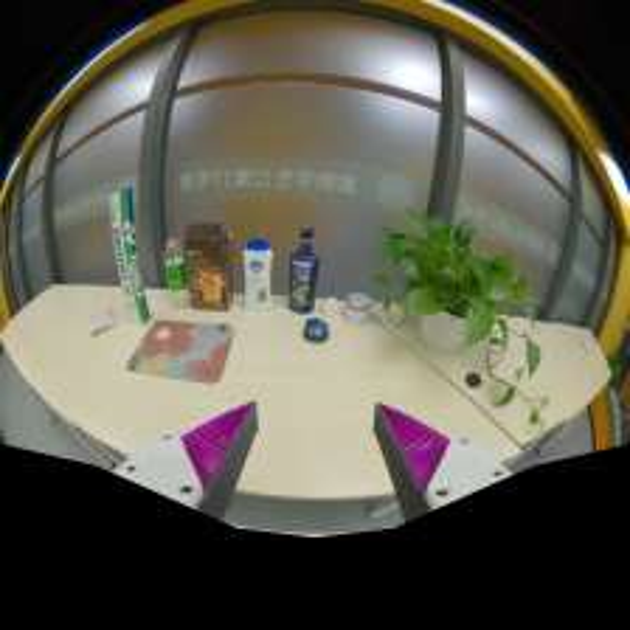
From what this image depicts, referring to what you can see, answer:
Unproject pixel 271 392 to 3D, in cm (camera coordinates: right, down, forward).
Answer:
(-8.8, 15.6, 46.9)

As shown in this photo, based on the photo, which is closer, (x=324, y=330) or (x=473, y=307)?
(x=473, y=307)

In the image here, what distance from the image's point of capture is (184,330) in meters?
0.59

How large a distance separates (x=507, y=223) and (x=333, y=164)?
2.455ft

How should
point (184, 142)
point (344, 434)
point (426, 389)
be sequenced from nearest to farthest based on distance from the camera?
point (344, 434), point (426, 389), point (184, 142)

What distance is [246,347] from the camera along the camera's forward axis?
0.57 metres

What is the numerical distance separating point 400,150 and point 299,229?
433 mm

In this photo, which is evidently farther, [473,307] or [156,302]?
[156,302]

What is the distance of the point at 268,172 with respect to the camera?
0.67 metres

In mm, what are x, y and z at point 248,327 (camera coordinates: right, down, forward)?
(-176, 35, 635)

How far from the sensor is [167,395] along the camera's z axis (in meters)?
0.41

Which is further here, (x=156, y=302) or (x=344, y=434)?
(x=156, y=302)

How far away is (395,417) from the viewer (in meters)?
0.13

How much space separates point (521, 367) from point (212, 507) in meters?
0.90

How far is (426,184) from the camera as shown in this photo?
67.6cm

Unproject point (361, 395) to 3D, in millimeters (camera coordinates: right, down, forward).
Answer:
(95, 167, 484)

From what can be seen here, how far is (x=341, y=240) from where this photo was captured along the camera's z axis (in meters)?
0.80

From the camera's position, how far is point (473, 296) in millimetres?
459

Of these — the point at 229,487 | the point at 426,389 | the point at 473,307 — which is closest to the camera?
the point at 229,487

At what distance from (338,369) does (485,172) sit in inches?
34.28

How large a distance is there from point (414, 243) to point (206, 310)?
599mm

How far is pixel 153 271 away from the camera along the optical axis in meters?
0.76

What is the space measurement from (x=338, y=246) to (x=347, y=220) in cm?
9.3
